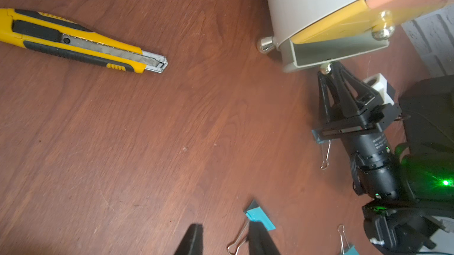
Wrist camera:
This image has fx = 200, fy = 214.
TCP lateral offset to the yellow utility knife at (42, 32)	17.9 cm to the left.
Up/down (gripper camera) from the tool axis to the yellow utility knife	Up.
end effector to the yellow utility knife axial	14.2 cm.
